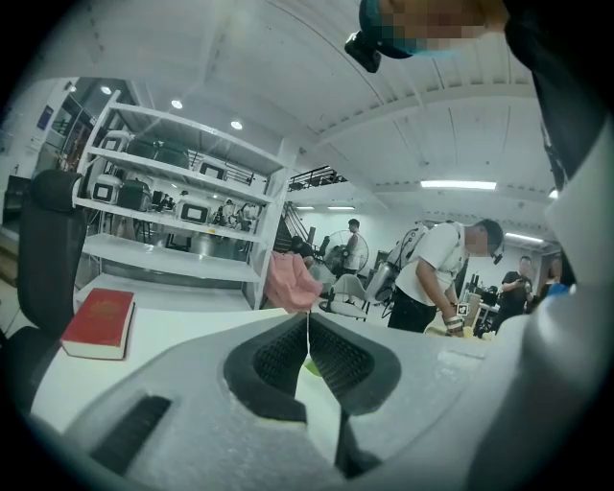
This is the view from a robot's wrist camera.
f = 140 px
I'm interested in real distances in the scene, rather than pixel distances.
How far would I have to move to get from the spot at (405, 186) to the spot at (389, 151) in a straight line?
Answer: 1.22 m
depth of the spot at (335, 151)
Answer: 2.49 m
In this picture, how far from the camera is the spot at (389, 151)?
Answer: 2.05 m
